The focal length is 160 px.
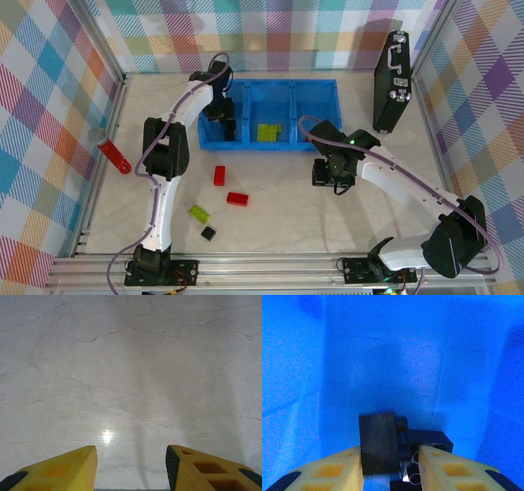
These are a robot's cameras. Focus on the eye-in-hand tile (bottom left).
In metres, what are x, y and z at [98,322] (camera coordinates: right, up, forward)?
(-0.037, 0.087, 0.195)

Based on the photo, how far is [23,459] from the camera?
0.26m

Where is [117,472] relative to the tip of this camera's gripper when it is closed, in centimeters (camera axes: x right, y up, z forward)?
(-1.9, -8.9, 16.0)

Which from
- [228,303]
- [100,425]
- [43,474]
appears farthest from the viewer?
[100,425]

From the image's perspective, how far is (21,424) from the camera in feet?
0.79

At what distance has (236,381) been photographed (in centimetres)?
20.3

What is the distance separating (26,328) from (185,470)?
235mm

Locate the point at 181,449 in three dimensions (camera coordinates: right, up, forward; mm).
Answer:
(27, -29, 83)

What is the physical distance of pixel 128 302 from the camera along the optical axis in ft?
0.61

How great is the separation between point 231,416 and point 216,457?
174 millimetres

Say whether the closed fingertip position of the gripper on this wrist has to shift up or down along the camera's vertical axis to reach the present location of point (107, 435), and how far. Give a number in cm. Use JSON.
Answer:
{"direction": "down", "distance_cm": 2.7}

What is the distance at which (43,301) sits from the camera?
7.57 inches

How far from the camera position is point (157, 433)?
0.23 meters

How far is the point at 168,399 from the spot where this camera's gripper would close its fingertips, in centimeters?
13.5

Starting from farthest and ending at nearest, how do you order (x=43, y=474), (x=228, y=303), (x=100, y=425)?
(x=100, y=425)
(x=228, y=303)
(x=43, y=474)

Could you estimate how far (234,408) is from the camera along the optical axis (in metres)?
0.21

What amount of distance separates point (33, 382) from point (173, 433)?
0.684ft

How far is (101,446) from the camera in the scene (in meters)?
0.24

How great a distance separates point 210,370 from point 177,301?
92 mm

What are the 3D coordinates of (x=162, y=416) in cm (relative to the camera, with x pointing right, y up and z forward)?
(4.6, -3.2, 22.2)

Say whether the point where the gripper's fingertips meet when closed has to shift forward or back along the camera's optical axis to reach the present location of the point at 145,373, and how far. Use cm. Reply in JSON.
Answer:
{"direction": "forward", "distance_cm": 11.5}

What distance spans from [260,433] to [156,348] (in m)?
0.18

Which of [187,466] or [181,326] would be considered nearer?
[187,466]

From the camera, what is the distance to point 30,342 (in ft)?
0.68

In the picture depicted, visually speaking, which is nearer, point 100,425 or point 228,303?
point 228,303

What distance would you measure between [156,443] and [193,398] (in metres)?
0.08

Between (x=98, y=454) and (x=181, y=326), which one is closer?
(x=181, y=326)
